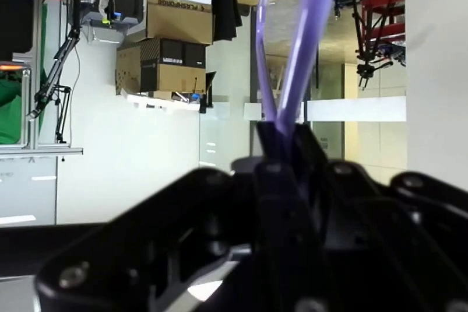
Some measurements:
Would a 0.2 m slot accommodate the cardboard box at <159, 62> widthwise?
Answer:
no
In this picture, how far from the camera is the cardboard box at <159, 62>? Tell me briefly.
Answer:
The cardboard box at <159, 62> is at a depth of 3.62 m.
